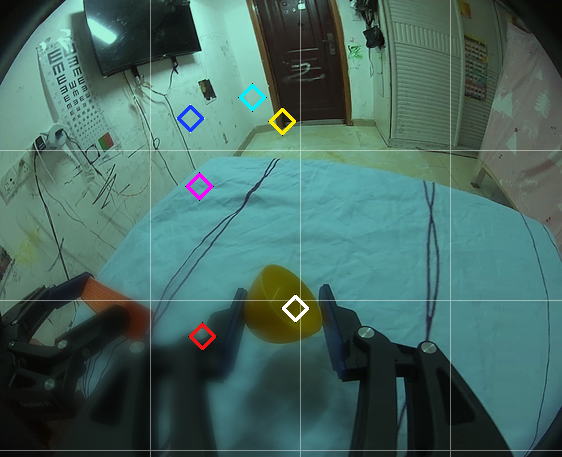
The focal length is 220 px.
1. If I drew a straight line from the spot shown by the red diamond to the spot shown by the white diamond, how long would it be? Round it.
around 0.05 m
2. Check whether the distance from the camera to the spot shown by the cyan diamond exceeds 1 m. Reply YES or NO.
YES
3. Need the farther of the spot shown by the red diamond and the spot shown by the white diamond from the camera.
the spot shown by the white diamond
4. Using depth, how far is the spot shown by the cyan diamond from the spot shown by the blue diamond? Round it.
around 1.24 m
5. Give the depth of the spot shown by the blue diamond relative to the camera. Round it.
around 1.24 m
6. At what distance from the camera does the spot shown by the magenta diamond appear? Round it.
around 0.28 m
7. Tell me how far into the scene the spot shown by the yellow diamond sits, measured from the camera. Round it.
around 2.31 m
